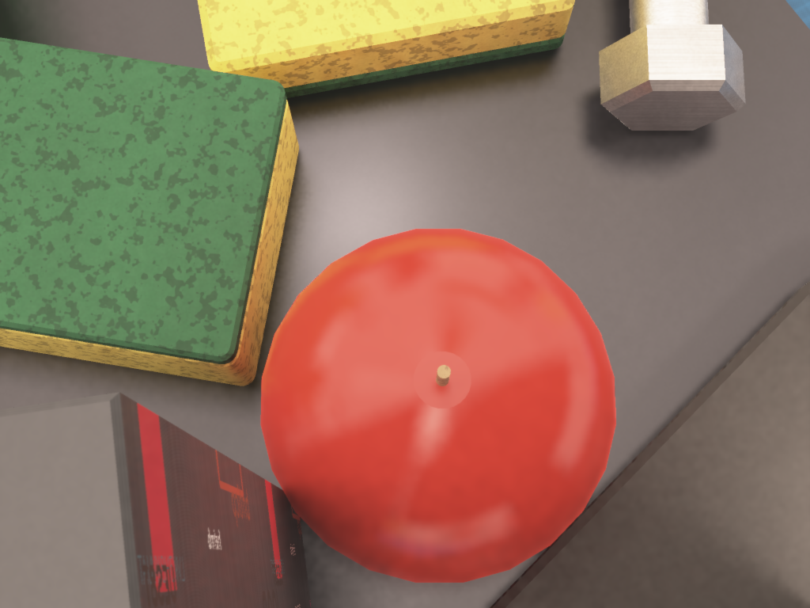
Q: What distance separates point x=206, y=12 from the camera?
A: approximately 298 mm
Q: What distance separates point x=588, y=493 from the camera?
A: approximately 255 mm
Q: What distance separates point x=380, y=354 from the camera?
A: approximately 237 mm
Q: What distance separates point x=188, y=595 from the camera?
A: approximately 133 mm
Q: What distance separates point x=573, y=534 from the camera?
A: approximately 289 mm
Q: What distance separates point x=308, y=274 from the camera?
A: approximately 312 mm
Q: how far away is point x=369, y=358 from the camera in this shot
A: approximately 237 mm
